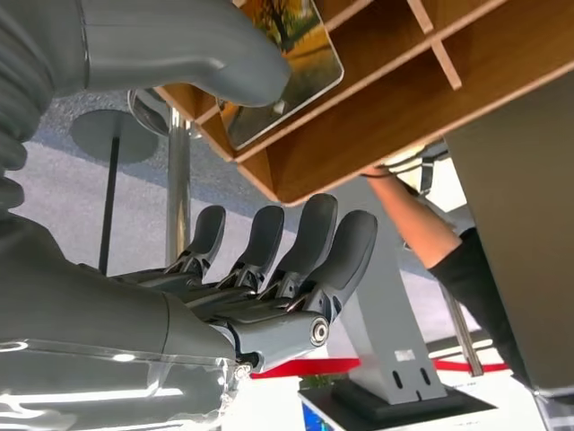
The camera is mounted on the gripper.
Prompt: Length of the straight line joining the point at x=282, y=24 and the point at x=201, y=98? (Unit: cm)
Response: Close to 5 centimeters.

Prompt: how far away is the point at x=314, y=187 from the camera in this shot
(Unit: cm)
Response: That's 19 centimeters.

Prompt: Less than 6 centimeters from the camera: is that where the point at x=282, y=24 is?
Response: No.

